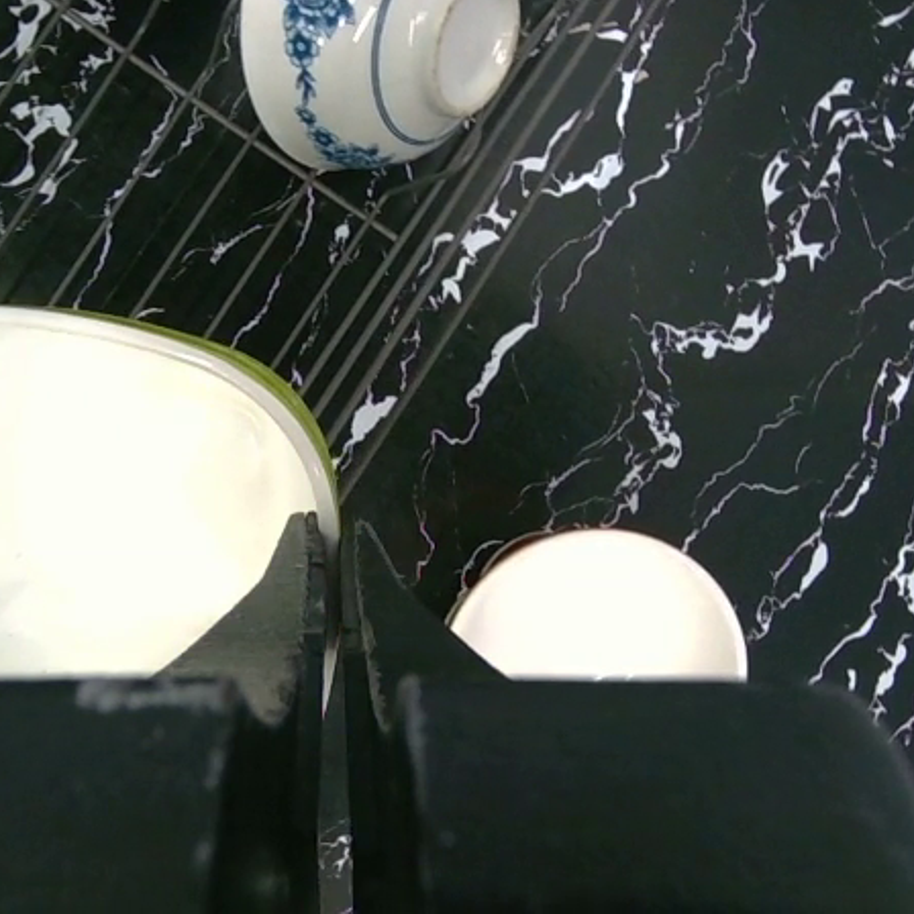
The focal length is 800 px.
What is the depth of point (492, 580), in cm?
30.3
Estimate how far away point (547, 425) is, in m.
0.382
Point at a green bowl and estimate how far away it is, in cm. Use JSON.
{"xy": [54, 488], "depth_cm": 16.7}
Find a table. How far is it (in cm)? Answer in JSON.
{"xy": [786, 241], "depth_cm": 39.5}
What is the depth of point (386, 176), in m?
0.366
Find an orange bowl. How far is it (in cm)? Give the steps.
Location: (596, 615)
Edge pixels: (458, 602), (731, 605)
Size in the image = √((731 - 458)² + (605 - 602)²) = 273 px
True size ≈ 10.4 cm
Distance = focal length × true size / size in the image = 800 × 10.4 / 273 = 30.5 cm
